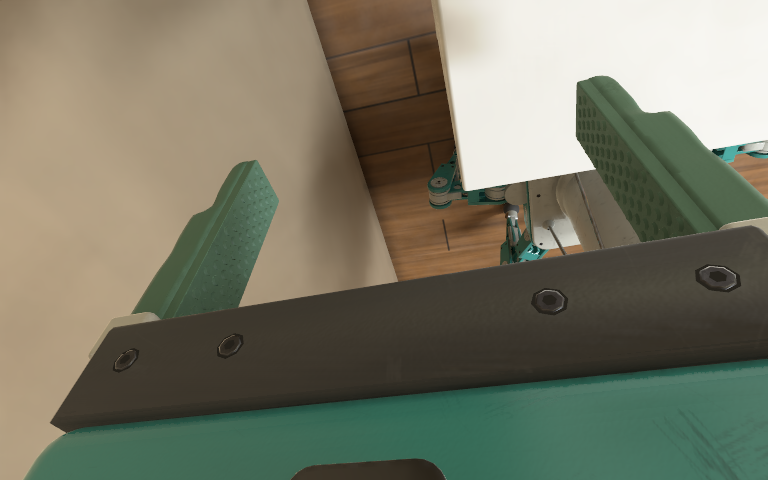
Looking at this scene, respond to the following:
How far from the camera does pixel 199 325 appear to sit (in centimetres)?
7.5

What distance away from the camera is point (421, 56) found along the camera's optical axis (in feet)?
3.329

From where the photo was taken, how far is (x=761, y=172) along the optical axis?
118.4 centimetres

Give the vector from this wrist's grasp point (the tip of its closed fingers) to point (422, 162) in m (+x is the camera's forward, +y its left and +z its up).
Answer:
(1.062, -0.102, 0.192)

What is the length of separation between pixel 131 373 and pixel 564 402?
0.067 metres

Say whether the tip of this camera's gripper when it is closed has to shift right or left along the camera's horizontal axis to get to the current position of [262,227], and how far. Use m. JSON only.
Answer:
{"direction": "left", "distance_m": 0.052}

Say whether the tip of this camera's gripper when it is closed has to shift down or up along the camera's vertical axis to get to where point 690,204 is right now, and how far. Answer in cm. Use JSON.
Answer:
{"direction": "down", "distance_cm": 2.6}

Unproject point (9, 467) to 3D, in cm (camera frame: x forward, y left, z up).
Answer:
(23.4, 21.0, -12.8)

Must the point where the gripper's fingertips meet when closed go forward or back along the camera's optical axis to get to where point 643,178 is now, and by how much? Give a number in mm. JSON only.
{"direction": "back", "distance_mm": 56}

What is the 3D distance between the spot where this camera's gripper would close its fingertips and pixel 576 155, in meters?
0.094

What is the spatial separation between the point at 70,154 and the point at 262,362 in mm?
325

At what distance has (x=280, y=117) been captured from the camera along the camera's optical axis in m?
0.691

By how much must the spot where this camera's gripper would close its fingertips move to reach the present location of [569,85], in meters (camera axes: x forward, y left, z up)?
(0.026, -0.068, 0.032)

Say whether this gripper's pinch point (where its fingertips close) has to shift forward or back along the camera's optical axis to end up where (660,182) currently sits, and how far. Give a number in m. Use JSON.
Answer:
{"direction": "back", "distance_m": 0.061}

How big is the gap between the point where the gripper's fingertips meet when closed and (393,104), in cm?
100.3

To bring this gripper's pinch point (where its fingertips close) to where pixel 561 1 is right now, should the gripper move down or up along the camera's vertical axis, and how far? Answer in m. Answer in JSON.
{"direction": "up", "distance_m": 0.055}

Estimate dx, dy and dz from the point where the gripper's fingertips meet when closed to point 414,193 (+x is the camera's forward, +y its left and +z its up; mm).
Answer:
(1136, -84, 110)

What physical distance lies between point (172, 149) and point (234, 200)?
329mm

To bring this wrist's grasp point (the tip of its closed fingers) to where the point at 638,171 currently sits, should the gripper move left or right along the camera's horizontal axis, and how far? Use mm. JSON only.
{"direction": "right", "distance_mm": 49}

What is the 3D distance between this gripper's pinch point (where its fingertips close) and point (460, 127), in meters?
0.051
